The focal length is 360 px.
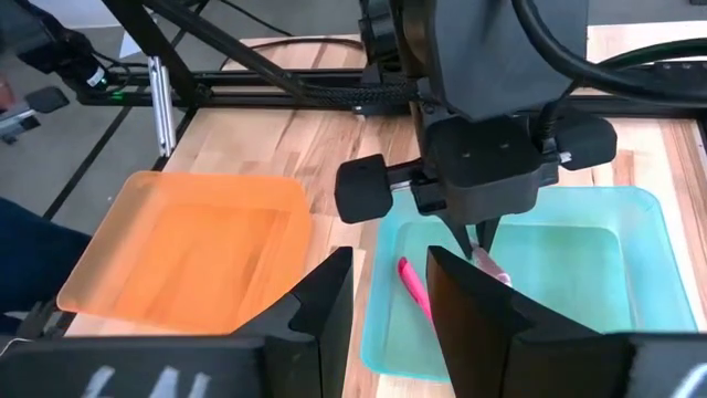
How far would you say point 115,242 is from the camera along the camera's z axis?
463 mm

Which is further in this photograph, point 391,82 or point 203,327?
point 391,82

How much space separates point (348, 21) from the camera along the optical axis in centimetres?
211.3

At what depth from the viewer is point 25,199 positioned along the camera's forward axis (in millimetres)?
1961

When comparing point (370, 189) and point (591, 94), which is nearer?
point (370, 189)

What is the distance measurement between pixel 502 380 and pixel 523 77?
114mm

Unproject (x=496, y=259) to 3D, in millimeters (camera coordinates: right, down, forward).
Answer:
(149, 66, 391)

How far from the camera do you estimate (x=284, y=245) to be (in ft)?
1.479

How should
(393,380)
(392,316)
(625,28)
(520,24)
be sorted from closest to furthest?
(520,24), (393,380), (392,316), (625,28)

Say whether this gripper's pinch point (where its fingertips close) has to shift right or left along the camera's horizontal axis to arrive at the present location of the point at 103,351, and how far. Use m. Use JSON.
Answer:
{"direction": "left", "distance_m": 0.036}

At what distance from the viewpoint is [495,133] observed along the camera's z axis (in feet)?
0.675

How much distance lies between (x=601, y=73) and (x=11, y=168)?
2.972 m

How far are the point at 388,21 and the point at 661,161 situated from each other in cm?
35.2

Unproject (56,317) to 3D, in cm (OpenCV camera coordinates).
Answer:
(-38.0, 14.9, 44.4)

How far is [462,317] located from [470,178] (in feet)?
0.400

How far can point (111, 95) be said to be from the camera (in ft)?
2.241

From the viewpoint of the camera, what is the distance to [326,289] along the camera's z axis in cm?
7.5

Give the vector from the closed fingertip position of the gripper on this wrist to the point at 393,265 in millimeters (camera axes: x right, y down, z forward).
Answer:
(28, 58, 301)

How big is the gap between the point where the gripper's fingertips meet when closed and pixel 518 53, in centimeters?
9.2

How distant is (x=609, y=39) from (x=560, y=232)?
338mm

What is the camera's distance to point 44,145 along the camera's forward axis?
7.201 feet

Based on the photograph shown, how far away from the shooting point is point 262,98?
1.930 feet

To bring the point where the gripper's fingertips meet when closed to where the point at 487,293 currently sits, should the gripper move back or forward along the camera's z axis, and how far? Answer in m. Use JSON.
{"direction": "back", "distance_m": 0.036}

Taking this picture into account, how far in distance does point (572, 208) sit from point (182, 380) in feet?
1.399

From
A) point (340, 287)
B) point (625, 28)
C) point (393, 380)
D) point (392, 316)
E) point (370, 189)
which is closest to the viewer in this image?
point (340, 287)

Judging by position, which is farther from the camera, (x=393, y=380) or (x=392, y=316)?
(x=392, y=316)

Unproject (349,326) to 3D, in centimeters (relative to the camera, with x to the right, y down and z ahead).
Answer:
(-0.3, 3.3, 9.2)
